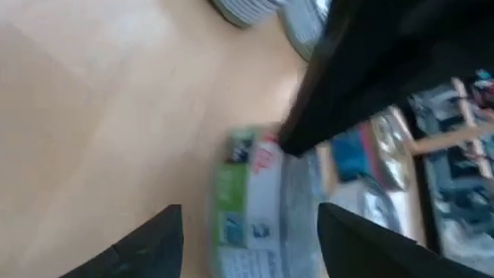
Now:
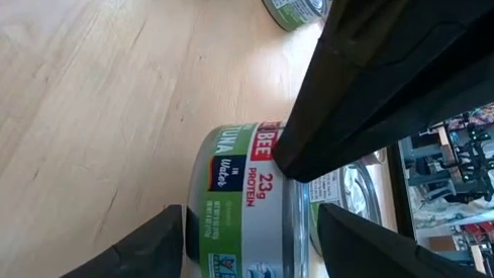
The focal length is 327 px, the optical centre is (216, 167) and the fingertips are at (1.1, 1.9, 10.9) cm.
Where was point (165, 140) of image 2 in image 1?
[192, 151]
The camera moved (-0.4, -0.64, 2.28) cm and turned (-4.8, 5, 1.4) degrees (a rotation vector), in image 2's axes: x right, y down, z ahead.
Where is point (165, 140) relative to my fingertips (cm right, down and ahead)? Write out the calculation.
Match in image 1: (192, 151)
Lens distortion: small, but the shift is too small to rely on once the turn is undone
Estimated depth ≈ 14.4 cm
Right of the camera = (x − centre x) × depth ÷ focal length = (165 − 216) × 14.4 ÷ 327 = -2.2 cm
Down from the camera = (y − centre y) × depth ÷ focal length = (140 − 167) × 14.4 ÷ 327 = -1.2 cm
From the fingertips = (right, down, depth) − fingertips = (-2.2, -1.2, 14.4) − (1.1, 1.9, 10.9) = (-3.3, -3.1, 3.5) cm
Is that point where the fingertips would close? no
